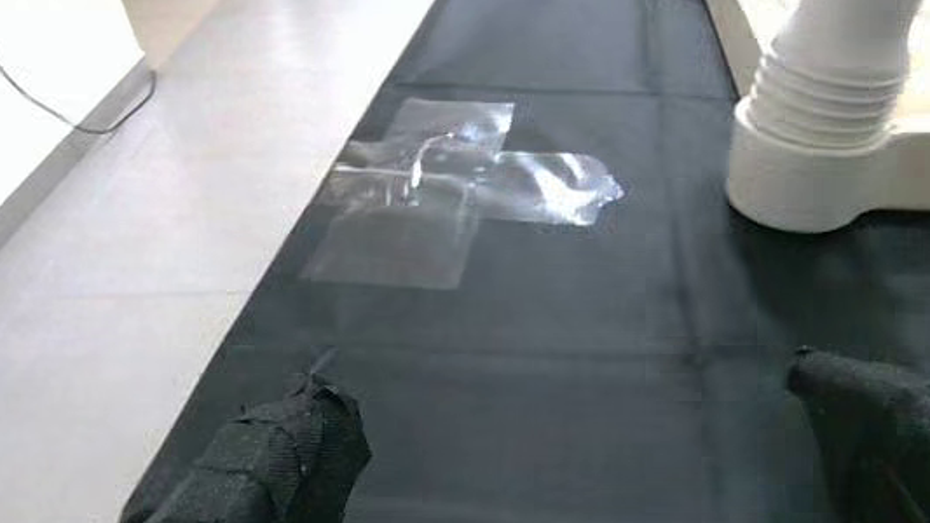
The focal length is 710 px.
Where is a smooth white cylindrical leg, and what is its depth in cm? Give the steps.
Position in the image: (815, 115)
Endpoints: (777, 36), (906, 74)
Size in pixels = sqrt((906 - 777)^2 + (74 - 36)^2) = 134 px
Physical size: about 5.0 cm
Depth = focal length * physical size / size in pixels = 710 * 5.0 / 134 = 26.5 cm
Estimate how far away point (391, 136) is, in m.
0.372
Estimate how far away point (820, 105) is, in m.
0.270
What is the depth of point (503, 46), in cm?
46.3
